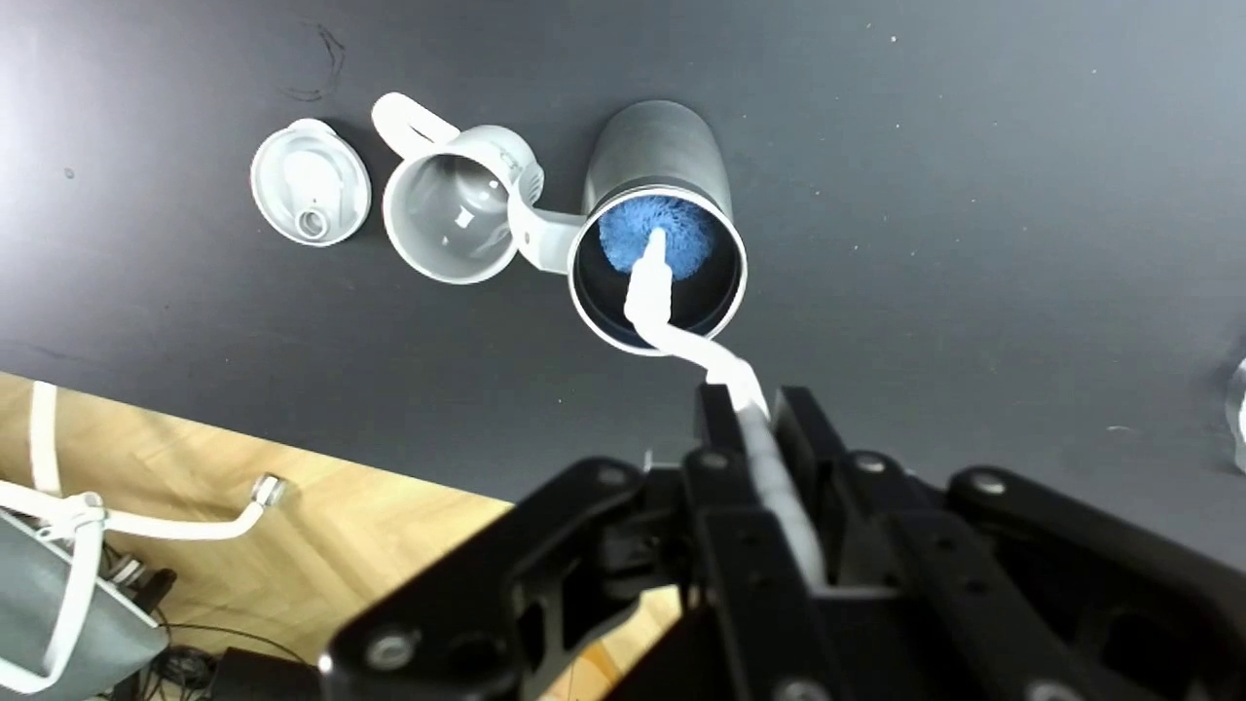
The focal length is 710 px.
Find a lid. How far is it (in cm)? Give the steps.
Position in the image: (309, 176)
Opposite edges: (271, 224), (349, 146)
Size in the image = sqrt((349 - 271)^2 + (224 - 146)^2) = 110 px
Physical size: about 8.7 cm
Distance from the camera = focal length * physical size / size in the image = 710 * 8.7 / 110 = 56.2 cm
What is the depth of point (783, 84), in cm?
51.2
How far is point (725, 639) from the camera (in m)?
0.077
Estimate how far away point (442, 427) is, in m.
0.654
